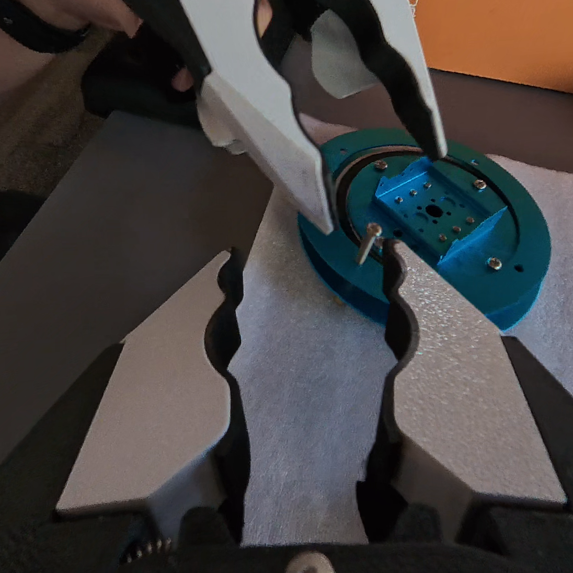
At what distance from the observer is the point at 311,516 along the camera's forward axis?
5.77 inches

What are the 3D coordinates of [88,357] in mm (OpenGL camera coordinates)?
(-80, -30, -179)

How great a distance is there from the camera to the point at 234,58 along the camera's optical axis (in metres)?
0.133

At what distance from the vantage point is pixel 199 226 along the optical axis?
0.702ft

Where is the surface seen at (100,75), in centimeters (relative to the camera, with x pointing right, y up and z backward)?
(-10.4, 12.0, -25.0)

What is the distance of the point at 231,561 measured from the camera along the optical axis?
52mm

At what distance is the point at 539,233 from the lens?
18.3cm

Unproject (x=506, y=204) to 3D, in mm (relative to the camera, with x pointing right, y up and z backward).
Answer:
(108, 40, -197)

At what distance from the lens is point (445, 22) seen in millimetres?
254

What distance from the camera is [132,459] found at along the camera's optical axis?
0.070 m

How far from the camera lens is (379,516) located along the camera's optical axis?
145 millimetres

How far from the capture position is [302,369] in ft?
0.569
